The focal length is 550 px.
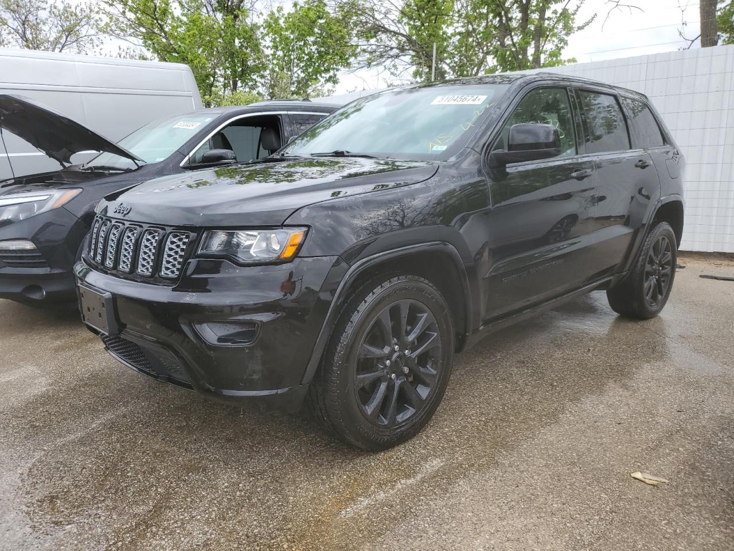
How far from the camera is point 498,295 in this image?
289 centimetres

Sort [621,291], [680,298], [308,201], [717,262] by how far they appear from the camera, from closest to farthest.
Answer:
1. [308,201]
2. [621,291]
3. [680,298]
4. [717,262]

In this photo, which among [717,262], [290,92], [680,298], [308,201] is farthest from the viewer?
[290,92]

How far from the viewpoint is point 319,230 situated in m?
2.11

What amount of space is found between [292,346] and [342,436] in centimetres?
54

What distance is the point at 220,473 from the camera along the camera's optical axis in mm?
2387

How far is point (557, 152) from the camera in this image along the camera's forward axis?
297cm

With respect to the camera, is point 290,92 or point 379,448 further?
point 290,92

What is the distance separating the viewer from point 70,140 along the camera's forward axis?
4.38 metres

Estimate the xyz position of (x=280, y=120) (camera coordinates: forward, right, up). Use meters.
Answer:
(5.63, -0.88, 1.57)

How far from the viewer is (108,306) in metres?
2.30

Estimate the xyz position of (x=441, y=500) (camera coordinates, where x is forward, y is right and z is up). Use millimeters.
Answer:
(2172, 294, -884)

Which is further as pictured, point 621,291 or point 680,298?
point 680,298

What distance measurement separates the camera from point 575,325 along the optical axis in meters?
4.45

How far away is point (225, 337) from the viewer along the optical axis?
2.05 meters

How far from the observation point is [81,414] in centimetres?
295

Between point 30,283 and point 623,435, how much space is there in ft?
13.2

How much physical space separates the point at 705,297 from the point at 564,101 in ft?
10.0

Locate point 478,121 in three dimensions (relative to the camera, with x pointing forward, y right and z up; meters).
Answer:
(2.92, 0.59, 0.81)

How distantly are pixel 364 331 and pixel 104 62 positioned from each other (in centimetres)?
670

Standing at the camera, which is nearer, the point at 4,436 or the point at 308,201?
the point at 308,201

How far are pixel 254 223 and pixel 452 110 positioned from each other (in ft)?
5.04

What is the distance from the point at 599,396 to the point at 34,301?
3958 millimetres
